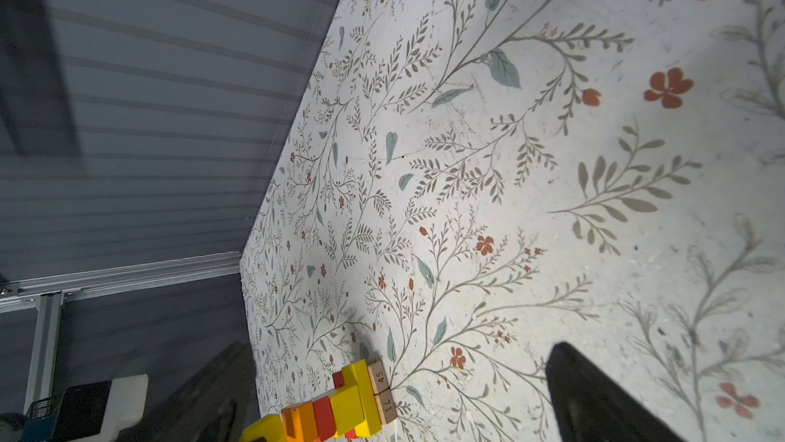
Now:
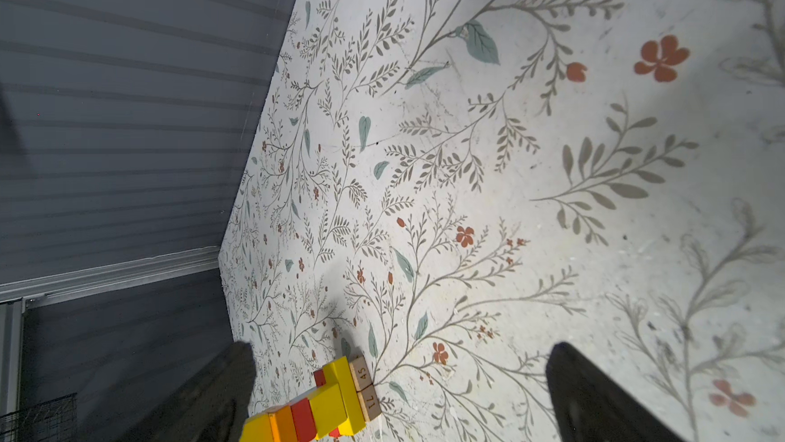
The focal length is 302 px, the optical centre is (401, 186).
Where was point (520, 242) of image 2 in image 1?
[538, 251]
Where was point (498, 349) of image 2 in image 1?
[515, 354]
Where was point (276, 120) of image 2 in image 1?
[305, 133]
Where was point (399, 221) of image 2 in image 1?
[422, 230]
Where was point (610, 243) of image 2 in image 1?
[622, 253]
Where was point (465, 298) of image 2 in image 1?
[484, 304]
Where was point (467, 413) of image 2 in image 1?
[483, 417]
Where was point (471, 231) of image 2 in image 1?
[490, 240]
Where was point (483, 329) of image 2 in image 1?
[500, 334]
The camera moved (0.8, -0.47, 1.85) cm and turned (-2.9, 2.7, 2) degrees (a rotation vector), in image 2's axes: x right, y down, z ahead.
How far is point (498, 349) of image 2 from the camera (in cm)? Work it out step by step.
In image 1: (515, 354)
Lens distortion: small, but non-square pixels can throw off triangulation
Estimated depth ≈ 18.7 cm
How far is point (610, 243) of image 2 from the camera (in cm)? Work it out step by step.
In image 1: (622, 253)
Lens distortion: small
With the camera's turn undone = (622, 253) rotated by (2.9, -2.7, -2) degrees = (601, 228)
Parallax in y = 228 − 243 = -15 px
Pixels from centre = 228 − 186 = 42 px
Depth = (focal length × move down − pixels from centre × move ahead) / parallax = (302 × (-0.47) − 42 × 1.85) / (-15) = (-141.94 − 77.7) / (-15) = -219.64 / (-15) = 14.6 cm
